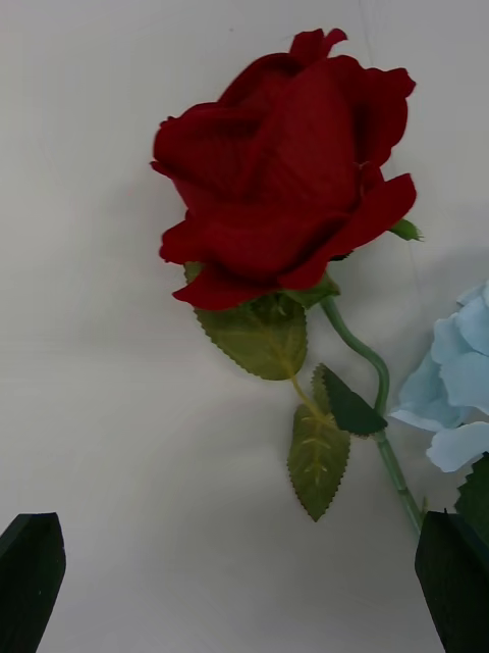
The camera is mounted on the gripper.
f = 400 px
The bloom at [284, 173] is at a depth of 4.0 inches.
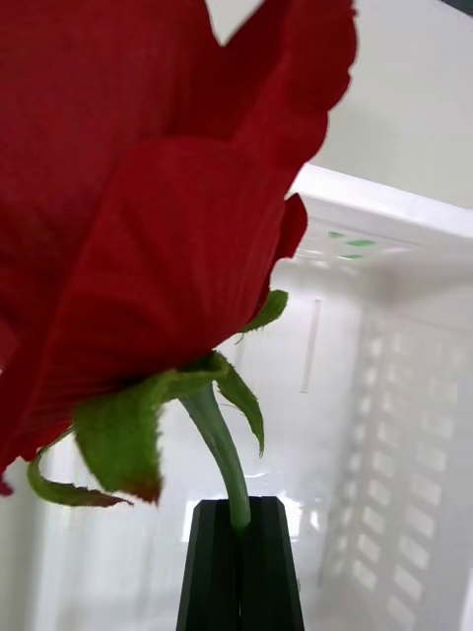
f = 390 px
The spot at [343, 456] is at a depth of 12.3 inches.
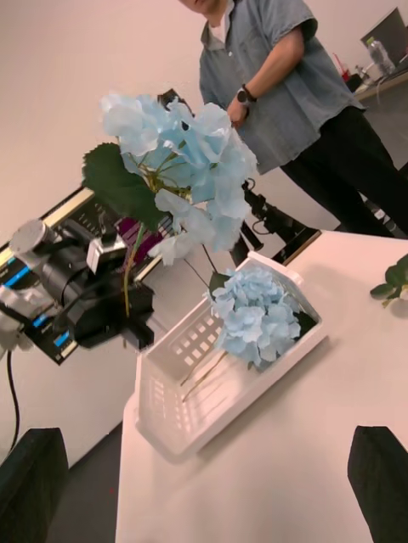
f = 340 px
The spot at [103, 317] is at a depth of 16.3 inches.
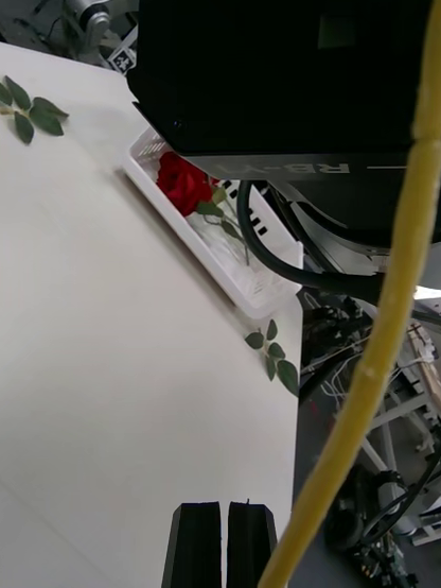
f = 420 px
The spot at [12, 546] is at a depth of 10.0 inches.
